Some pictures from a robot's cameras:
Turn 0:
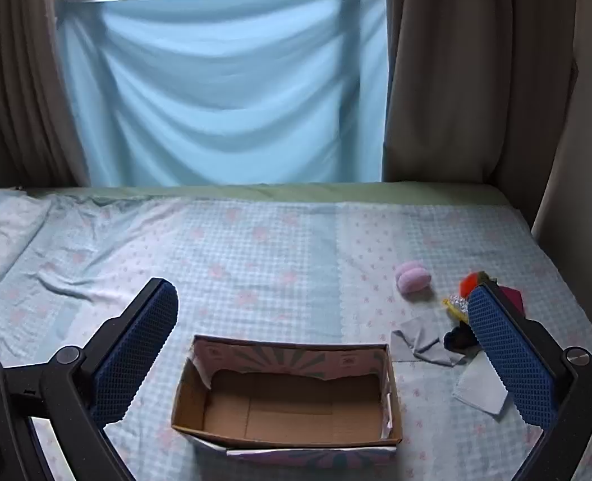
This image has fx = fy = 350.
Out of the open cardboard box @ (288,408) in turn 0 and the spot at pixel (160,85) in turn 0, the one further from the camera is the spot at pixel (160,85) in turn 0.
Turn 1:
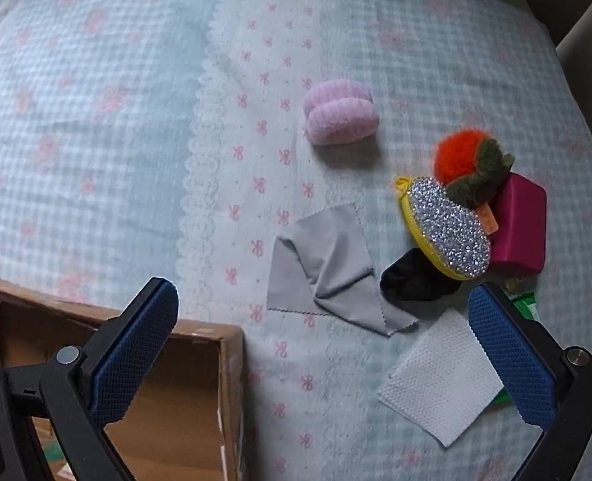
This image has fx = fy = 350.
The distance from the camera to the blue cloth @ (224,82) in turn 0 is 1079 mm.
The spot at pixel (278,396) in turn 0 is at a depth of 558 mm.
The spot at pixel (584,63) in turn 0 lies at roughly 609 mm from the camera.
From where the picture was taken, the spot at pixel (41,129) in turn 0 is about 1016 mm away.
